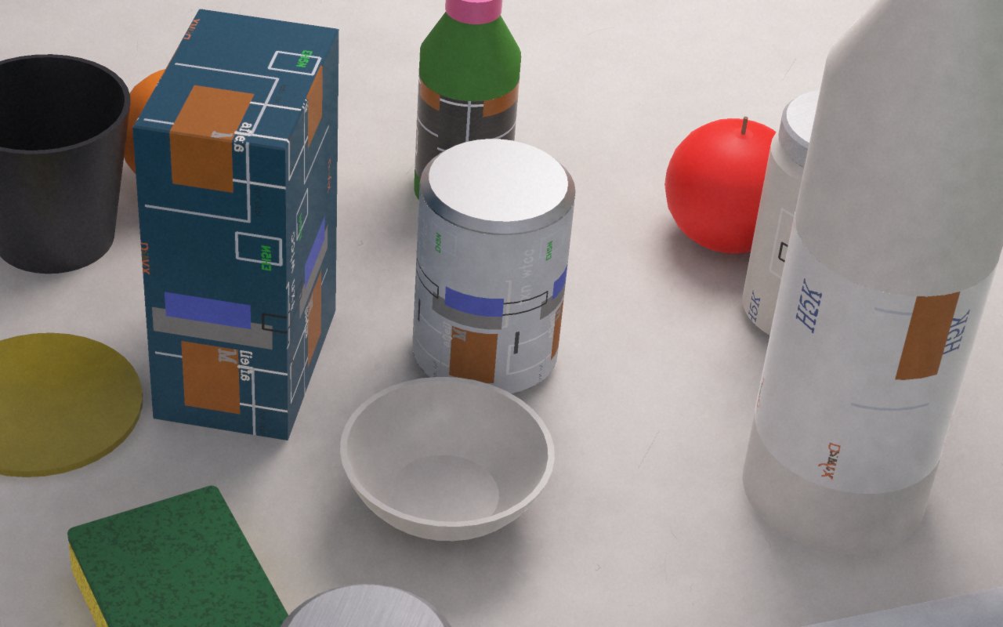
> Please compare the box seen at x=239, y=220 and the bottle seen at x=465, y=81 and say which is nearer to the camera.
The box
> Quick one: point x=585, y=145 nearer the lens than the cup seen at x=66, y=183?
No
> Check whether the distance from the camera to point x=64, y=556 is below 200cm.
Yes
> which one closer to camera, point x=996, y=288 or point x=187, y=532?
Point x=187, y=532
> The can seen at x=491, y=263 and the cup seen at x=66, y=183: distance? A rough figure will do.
Approx. 23cm
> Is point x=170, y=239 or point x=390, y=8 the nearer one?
Point x=170, y=239
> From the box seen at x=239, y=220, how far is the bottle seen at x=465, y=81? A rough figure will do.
Approx. 21cm
